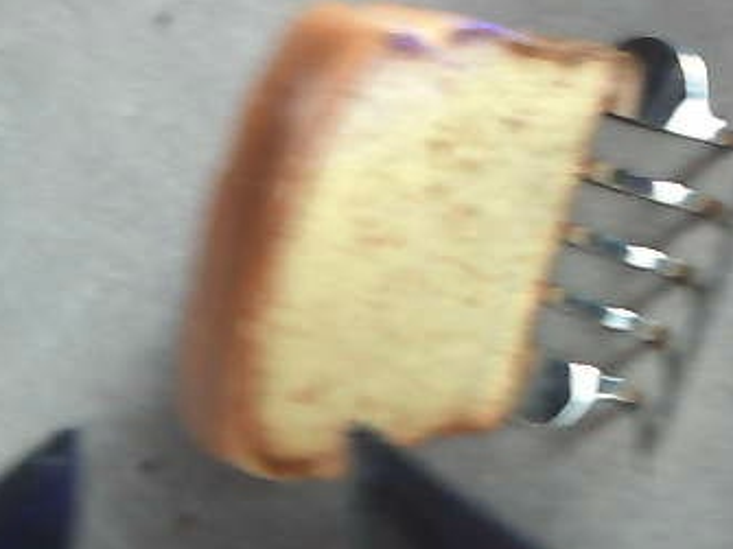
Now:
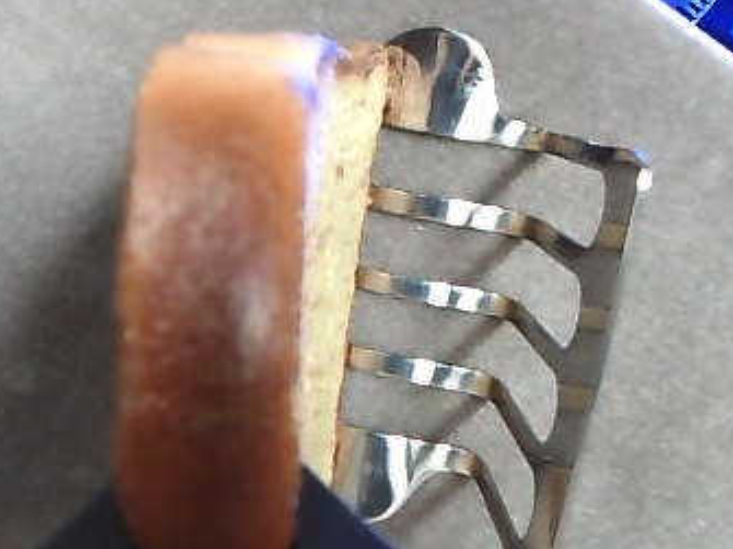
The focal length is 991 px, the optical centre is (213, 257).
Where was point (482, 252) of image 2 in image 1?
[671, 224]
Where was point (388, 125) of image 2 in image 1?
[609, 113]
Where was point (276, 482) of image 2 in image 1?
on the gripper
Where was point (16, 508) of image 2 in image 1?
hidden
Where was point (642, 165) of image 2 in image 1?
out of view
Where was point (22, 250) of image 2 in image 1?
hidden
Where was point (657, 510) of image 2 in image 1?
out of view
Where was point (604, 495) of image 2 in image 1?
out of view
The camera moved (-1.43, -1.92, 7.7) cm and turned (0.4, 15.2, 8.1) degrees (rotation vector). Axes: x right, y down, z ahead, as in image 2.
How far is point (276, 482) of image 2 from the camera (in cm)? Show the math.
Match in image 1: it moves with the camera, so can't triangulate
Depth by eye ~ 9.0 cm
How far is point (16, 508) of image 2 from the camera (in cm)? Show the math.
Match in image 1: hidden, so can't triangulate
Depth by eye ~ 26.5 cm
